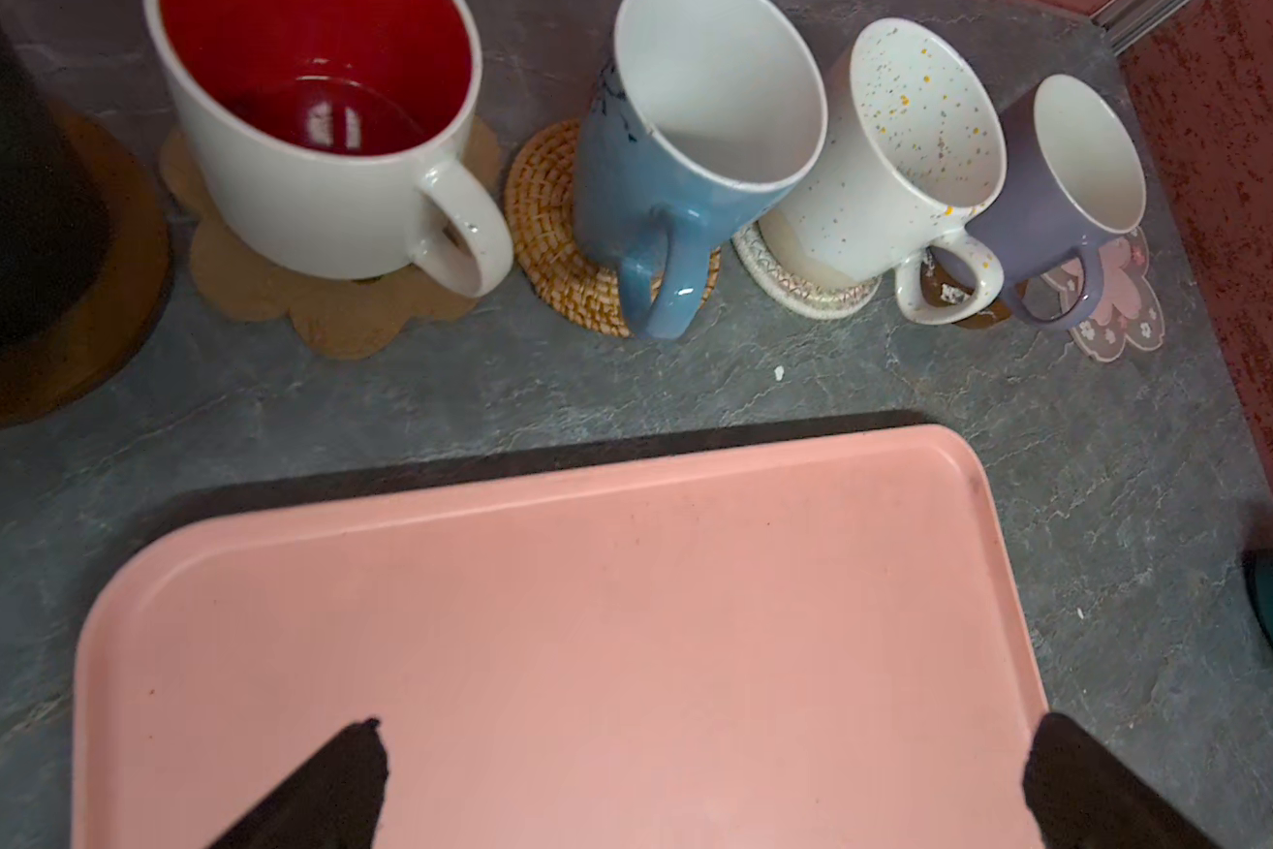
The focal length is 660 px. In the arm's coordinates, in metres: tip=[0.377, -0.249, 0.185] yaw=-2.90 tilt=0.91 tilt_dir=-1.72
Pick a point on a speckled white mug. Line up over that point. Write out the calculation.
Speckled white mug: pixel (845, 235)
Where the gripper would land: (492, 691)
Error right in the picture ≈ 0.127 m
Error up in the picture ≈ 0.176 m
Picture right, in the arm's axes = (cos(yaw), sin(yaw)) = (cos(-2.90), sin(-2.90)) = (-0.971, -0.239)
Picture up, in the arm's axes = (-sin(yaw), cos(yaw)) = (0.239, -0.971)
Move = error right × picture right + error up × picture up = 0.127 × (-0.971, -0.239) + 0.176 × (0.239, -0.971) = (-0.081, -0.201) m
New position = tip + move = (0.377, -0.249) + (-0.081, -0.201) = (0.296, -0.450) m
Length of the move = √((-0.081)² + (-0.201)²) = 0.217 m
Already lined up (within 0.02 m)? 0.217 ≥ 0.02, so no
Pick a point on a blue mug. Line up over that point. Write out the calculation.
Blue mug: pixel (645, 214)
Where the gripper would land: (492, 691)
Error right in the picture ≈ 0.024 m
Error up in the picture ≈ 0.149 m
Picture right, in the arm's axes = (cos(yaw), sin(yaw)) = (cos(-2.90), sin(-2.90)) = (-0.971, -0.239)
Picture up, in the arm's axes = (-sin(yaw), cos(yaw)) = (0.239, -0.971)
Move = error right × picture right + error up × picture up = 0.024 × (-0.971, -0.239) + 0.149 × (0.239, -0.971) = (0.012, -0.150) m
New position = tip + move = (0.377, -0.249) + (0.012, -0.150) = (0.389, -0.399) m
Length of the move = √(0.012² + (-0.150)²) = 0.150 m
Already lined up (within 0.02 m)? 0.150 ≥ 0.02, so no
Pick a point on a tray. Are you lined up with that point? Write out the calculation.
Tray: pixel (690, 671)
Where the gripper would land: (492, 691)
Error right in the picture ≈ 0.079 m
Error up in the picture ≈ 0.004 m
Picture right, in the arm's axes = (cos(yaw), sin(yaw)) = (cos(-2.90), sin(-2.90)) = (-0.971, -0.239)
Picture up, in the arm's axes = (-sin(yaw), cos(yaw)) = (0.239, -0.971)
Move = error right × picture right + error up × picture up = 0.079 × (-0.971, -0.239) + 0.004 × (0.239, -0.971) = (-0.076, -0.023) m
New position = tip + move = (0.377, -0.249) + (-0.076, -0.023) = (0.301, -0.272) m
Length of the move = √((-0.076)² + (-0.023)²) = 0.079 m
Lined up (within 0.02 m)? 0.079 ≥ 0.02, so no
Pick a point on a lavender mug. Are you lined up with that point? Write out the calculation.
Lavender mug: pixel (1065, 206)
Where the gripper would land: (492, 691)
Error right in the picture ≈ 0.237 m
Error up in the picture ≈ 0.202 m
Picture right, in the arm's axes = (cos(yaw), sin(yaw)) = (cos(-2.90), sin(-2.90)) = (-0.971, -0.239)
Picture up, in the arm's axes = (-sin(yaw), cos(yaw)) = (0.239, -0.971)
Move = error right × picture right + error up × picture up = 0.237 × (-0.971, -0.239) + 0.202 × (0.239, -0.971) = (-0.182, -0.253) m
New position = tip + move = (0.377, -0.249) + (-0.182, -0.253) = (0.195, -0.502) m
Length of the move = √((-0.182)² + (-0.253)²) = 0.312 m
Lined up (within 0.02 m)? 0.312 ≥ 0.02, so no
